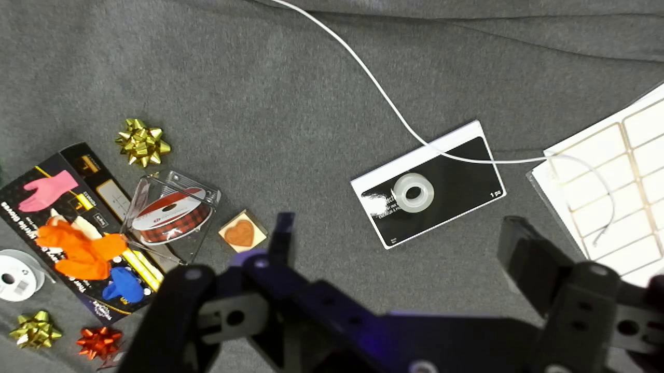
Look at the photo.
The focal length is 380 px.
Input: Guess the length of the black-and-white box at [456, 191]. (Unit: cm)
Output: about 19.5 cm
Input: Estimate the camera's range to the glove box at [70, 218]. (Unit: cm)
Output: about 50.3 cm
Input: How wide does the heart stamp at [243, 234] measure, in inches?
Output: about 2.1 in
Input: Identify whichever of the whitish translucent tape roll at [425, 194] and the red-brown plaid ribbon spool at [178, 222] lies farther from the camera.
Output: the whitish translucent tape roll
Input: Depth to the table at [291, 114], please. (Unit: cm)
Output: about 52.4 cm
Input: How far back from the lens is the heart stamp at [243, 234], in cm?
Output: about 55.6 cm
